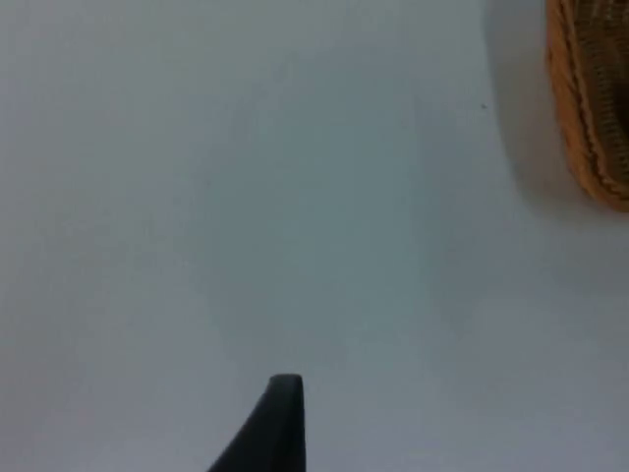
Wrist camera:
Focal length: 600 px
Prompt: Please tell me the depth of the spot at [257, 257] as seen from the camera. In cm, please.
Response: 40.0 centimetres

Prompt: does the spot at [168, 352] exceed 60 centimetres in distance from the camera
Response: no

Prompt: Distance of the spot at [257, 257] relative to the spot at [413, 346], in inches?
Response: 4.6 inches

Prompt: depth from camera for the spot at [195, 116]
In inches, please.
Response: 16.9 inches

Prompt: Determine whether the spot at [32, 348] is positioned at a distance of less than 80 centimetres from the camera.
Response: yes

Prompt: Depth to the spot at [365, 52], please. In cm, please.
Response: 45.8 centimetres

